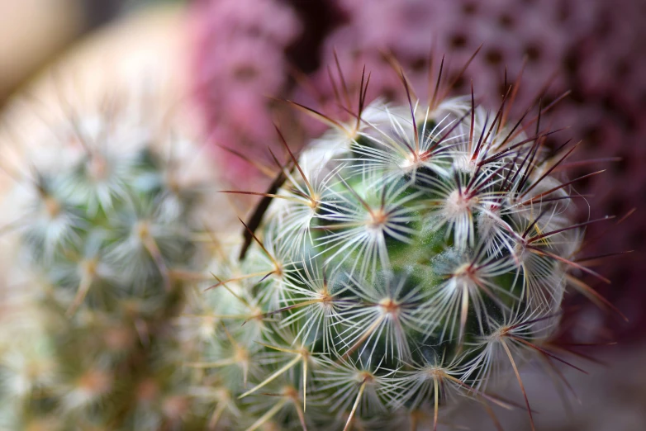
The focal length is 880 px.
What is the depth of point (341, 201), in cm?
8.6
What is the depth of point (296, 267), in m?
0.089
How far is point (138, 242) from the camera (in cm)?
11.3
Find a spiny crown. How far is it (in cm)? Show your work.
Location: (398, 267)
Edges: (220, 403), (563, 145)
Apparent size = √((563 − 220)² + (403 − 145)²) = 429 px
Physical size ≈ 4.2 cm
Distance from the camera = focal length × physical size / apparent size = 880 × 4.2 / 429 = 8.6 cm
